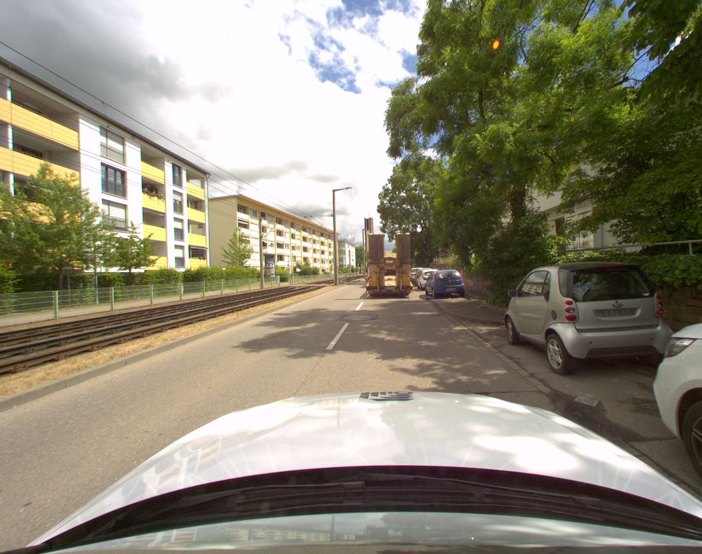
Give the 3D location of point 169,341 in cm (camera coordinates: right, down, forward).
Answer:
(-364, 130, 708)

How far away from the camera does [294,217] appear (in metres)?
77.8

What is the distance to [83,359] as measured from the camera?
684 centimetres

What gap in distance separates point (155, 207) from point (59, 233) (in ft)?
43.0

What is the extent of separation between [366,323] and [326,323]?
3.77 feet

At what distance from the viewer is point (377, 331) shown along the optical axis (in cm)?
813

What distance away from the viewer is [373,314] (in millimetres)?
11236

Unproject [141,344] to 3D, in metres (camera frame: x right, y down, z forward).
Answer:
(-4.71, 1.52, 8.00)

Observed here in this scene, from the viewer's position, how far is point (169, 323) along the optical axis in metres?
12.3

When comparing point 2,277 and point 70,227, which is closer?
point 2,277

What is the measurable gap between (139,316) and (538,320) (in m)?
14.4

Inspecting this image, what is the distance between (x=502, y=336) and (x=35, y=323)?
15.9 metres

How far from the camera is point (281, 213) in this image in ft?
236

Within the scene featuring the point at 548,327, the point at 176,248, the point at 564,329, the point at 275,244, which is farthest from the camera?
the point at 275,244

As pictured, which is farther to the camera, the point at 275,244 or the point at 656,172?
the point at 275,244

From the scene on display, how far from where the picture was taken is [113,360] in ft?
20.8

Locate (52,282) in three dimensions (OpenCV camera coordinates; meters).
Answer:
(-16.79, 0.26, 20.37)

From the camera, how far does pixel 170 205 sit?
33.9m

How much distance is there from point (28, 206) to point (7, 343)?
12.7 metres

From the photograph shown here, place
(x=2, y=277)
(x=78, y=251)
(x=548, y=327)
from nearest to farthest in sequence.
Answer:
(x=548, y=327)
(x=2, y=277)
(x=78, y=251)

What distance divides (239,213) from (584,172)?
5688 centimetres

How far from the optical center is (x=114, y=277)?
23.2m

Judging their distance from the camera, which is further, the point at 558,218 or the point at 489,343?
the point at 558,218
